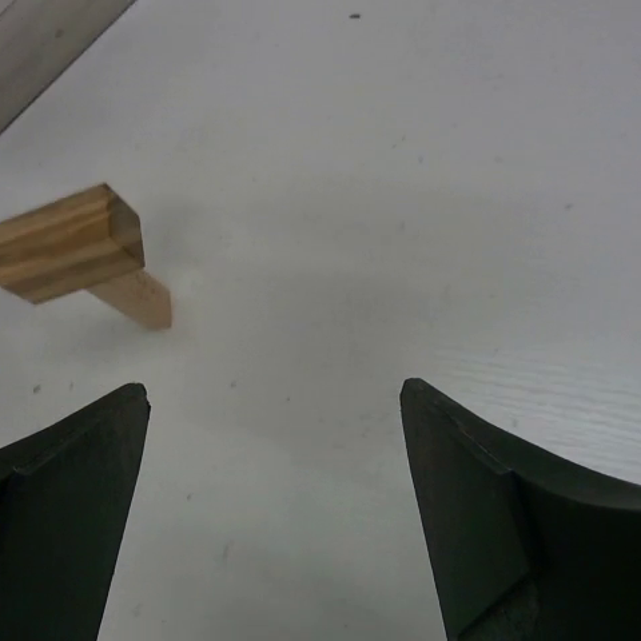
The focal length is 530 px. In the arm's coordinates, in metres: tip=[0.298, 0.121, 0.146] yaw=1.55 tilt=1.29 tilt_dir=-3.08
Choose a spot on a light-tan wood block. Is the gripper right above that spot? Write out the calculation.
Light-tan wood block: at (74, 243)
Where the gripper would land: (349, 459)
Error right in the image: about -0.095 m
Error up in the image: about 0.077 m
Image right, in the arm's axes = (cos(yaw), sin(yaw)) = (cos(1.55), sin(1.55)) = (0.021, 1.000)
Image up, in the arm's axes = (-sin(yaw), cos(yaw)) = (-1.000, 0.021)
Move = error right * image right + error up * image up = -0.095 * (0.021, 1.000) + 0.077 * (-1.000, 0.021) = (-0.079, -0.093) m
Target = tip + move = (0.298, 0.121) + (-0.079, -0.093) = (0.219, 0.028) m
Distance to move = sqrt((-0.079)^2 + (-0.093)^2) = 0.122 m
Lined up (within 0.02 m)? 0.122 >= 0.02, so no
